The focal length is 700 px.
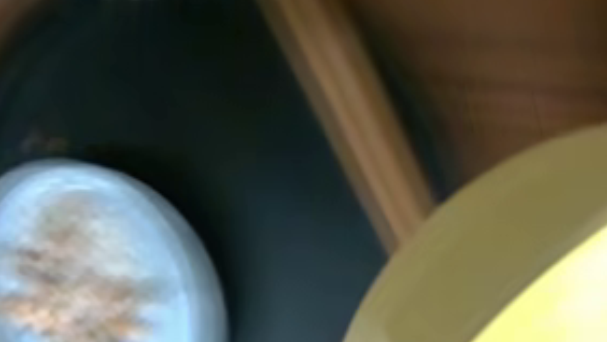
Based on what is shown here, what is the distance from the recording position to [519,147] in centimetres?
35.8

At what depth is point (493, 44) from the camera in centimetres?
36.0

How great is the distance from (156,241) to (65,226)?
0.07 meters

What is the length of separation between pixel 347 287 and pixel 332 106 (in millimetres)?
101

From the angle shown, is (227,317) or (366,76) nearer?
(366,76)

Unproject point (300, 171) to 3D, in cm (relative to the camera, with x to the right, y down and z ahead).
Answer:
(-0.2, 0.1, 40.0)

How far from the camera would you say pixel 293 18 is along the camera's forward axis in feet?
1.30

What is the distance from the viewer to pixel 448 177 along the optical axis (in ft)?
1.21

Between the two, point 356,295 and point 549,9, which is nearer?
point 549,9

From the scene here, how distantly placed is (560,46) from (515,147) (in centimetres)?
5.3

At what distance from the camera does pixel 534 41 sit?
353mm

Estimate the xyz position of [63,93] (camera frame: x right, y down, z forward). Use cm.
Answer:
(-15.3, -4.8, 45.7)

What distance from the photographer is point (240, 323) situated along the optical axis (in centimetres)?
42.1

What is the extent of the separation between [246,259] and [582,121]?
20.1 centimetres

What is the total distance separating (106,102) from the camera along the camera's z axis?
44.5 cm

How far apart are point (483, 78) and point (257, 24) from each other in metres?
0.13

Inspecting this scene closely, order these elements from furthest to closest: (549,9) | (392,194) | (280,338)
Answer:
(280,338)
(392,194)
(549,9)

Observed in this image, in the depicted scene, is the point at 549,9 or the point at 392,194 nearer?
the point at 549,9

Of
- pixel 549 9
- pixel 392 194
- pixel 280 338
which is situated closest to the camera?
pixel 549 9

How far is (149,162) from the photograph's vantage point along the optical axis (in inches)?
17.19

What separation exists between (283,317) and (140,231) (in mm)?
105

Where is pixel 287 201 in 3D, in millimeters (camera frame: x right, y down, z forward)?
(-9, 18, 404)

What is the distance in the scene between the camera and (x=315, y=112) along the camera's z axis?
0.39 m
